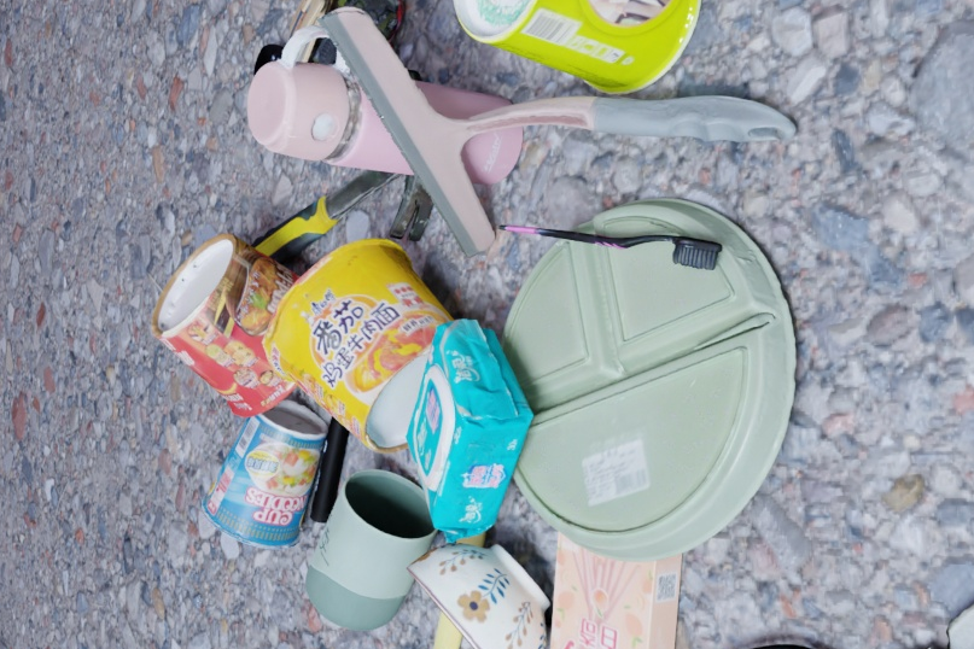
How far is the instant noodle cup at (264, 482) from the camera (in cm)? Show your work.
Opposite edges: (305, 405), (241, 542)
Actual size parallel to the image plane ≈ 13.5 cm
Apparent size = √((305 - 241)² + (542 - 405)²) = 151 px
Focal length ≈ 1110 px
Distance from the camera = focal length × actual size / apparent size = 1110 × 13.5 / 151 = 99.2 cm
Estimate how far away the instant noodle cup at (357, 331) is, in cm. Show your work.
Opposite edges: (280, 299), (413, 408)
Actual size parallel to the image plane ≈ 12.9 cm
Apparent size = √((413 - 280)² + (408 - 299)²) = 172 px
Distance from the camera = focal length × actual size / apparent size = 1110 × 12.9 / 172 = 83.2 cm
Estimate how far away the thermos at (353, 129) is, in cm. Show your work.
Opposite edges: (247, 98), (522, 150)
Actual size parallel to the image plane ≈ 19.1 cm
Apparent size = √((522 - 247)² + (150 - 98)²) = 280 px
Distance from the camera = focal length × actual size / apparent size = 1110 × 19.1 / 280 = 75.7 cm
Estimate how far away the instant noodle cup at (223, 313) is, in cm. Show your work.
Opposite edges: (233, 234), (233, 412)
Actual size parallel to the image plane ≈ 15.4 cm
Apparent size = 412 - 234 = 178 px
Distance from the camera = focal length × actual size / apparent size = 1110 × 15.4 / 178 = 96.0 cm
